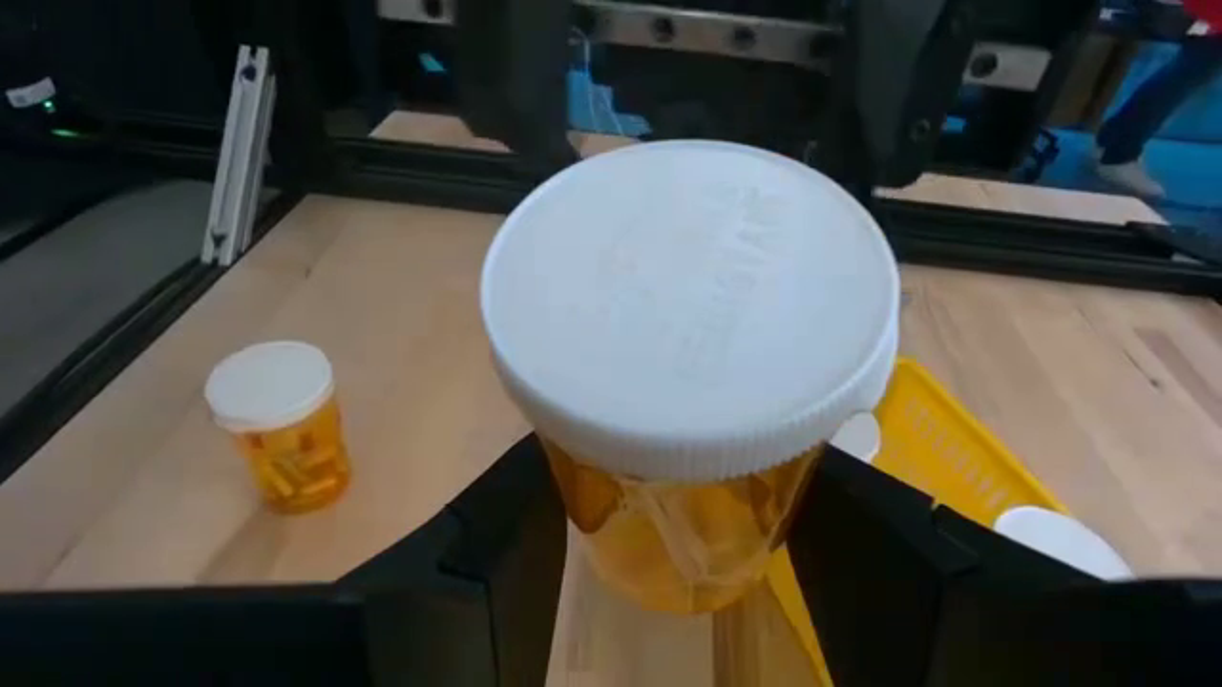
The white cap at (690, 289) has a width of 4.3cm.
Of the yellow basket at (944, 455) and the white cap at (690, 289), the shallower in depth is the white cap.
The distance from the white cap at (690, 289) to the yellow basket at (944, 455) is 26.0cm.
